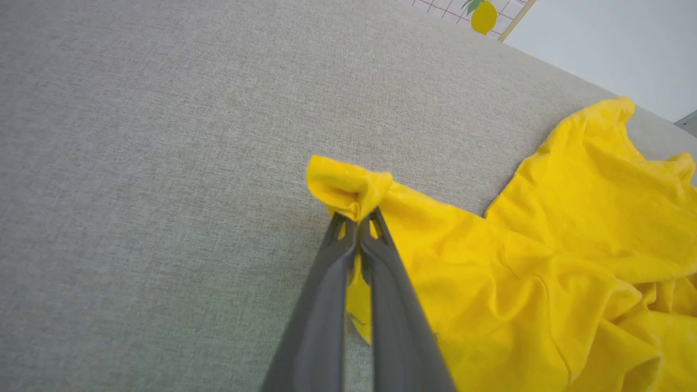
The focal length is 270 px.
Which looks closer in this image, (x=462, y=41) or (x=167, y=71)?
(x=167, y=71)

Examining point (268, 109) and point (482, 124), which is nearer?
point (268, 109)

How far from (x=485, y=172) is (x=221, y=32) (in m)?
0.23

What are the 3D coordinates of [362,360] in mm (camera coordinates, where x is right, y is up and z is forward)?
(7, -87, 129)

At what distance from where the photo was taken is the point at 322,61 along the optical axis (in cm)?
21.8

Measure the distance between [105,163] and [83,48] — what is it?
99mm

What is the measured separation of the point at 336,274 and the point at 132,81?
7.37 inches

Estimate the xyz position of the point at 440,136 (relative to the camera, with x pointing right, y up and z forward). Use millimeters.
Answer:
(75, 40, 214)

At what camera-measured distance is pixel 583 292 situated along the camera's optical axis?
0.16 meters

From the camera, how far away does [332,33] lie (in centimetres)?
24.0

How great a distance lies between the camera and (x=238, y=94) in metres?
0.18

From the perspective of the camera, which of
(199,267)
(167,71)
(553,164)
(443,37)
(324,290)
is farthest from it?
(443,37)

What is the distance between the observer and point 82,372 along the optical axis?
0.10m

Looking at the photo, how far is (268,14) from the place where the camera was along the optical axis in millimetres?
229

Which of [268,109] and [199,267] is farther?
[268,109]

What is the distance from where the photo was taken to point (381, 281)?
0.07 m

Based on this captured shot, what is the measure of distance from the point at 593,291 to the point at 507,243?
59 millimetres

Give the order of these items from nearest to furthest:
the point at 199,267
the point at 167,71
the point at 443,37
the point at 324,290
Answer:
the point at 324,290 → the point at 199,267 → the point at 167,71 → the point at 443,37

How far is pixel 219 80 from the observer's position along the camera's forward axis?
0.596 ft

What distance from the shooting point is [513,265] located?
0.17m

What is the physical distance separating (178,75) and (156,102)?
0.086 ft

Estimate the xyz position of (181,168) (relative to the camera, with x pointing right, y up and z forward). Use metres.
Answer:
(-0.093, 0.010, 0.148)

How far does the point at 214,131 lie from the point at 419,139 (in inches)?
5.67
